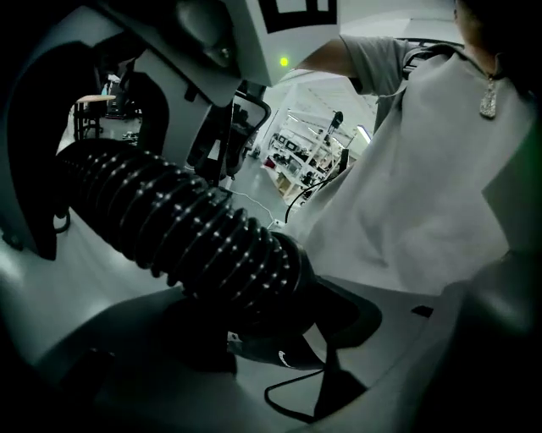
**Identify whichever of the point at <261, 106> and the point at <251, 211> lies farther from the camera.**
point at <251, 211>

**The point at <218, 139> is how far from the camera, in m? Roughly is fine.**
0.8

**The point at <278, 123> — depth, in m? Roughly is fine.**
3.1

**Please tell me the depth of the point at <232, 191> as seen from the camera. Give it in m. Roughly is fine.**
1.8

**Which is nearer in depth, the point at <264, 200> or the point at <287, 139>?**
point at <264, 200>

